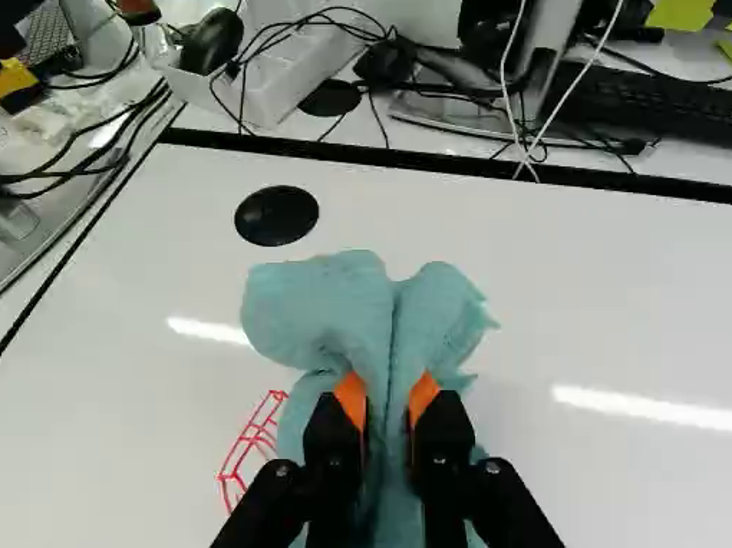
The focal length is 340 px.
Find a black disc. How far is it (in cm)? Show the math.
Location: (276, 217)
Endpoints: (234, 215), (317, 215)
Apparent span = 317 - 234 = 83 px
Real span ~ 8.5 cm
Depth = focal length * real span / apparent span = 340 * 8.5 / 83 = 34.8 cm
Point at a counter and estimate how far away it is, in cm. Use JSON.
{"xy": [662, 541], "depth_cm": 21.8}
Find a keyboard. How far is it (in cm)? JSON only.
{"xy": [719, 109], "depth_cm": 41.1}
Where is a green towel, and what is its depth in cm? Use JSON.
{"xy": [319, 312], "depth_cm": 16.0}
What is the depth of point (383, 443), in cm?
13.9
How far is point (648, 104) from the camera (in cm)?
40.8
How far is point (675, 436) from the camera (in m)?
0.252
